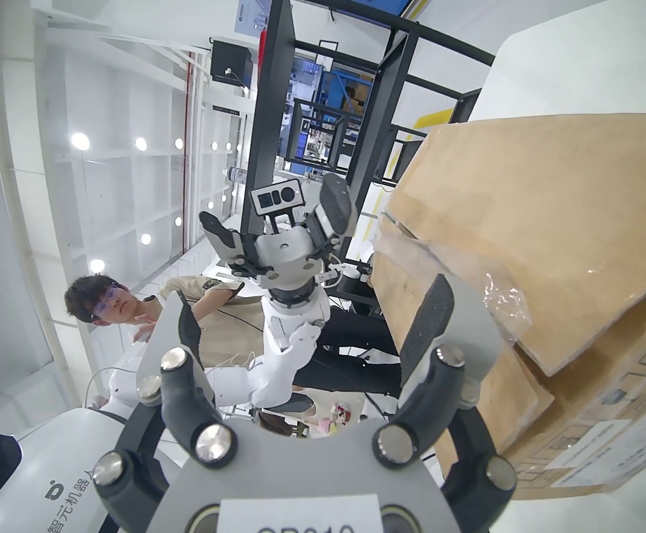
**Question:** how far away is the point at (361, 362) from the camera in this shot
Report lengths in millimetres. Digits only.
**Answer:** 986

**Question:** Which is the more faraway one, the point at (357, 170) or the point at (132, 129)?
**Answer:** point at (132, 129)

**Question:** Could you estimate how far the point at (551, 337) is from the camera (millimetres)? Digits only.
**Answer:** 114

